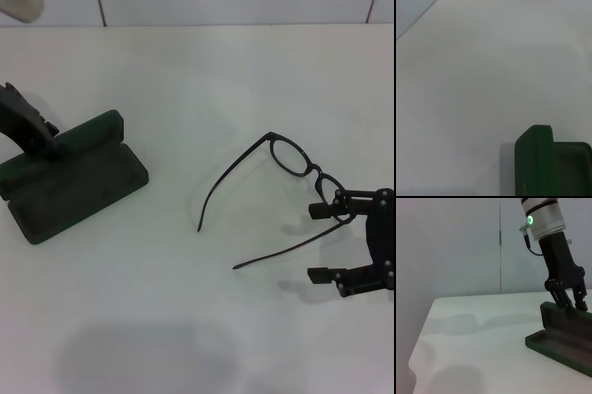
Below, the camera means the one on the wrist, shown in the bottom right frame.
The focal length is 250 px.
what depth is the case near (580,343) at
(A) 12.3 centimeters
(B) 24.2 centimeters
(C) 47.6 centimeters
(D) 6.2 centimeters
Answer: (C)
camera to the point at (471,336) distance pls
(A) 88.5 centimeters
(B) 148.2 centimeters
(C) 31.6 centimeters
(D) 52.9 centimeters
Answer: (D)
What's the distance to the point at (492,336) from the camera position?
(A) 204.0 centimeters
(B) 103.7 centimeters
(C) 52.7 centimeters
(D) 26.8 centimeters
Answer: (C)
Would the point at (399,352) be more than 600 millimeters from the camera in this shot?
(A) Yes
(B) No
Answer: (A)
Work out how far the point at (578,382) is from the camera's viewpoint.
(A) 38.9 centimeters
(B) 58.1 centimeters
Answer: (A)
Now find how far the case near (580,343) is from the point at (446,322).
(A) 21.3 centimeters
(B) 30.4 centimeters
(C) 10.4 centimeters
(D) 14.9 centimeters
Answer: (B)
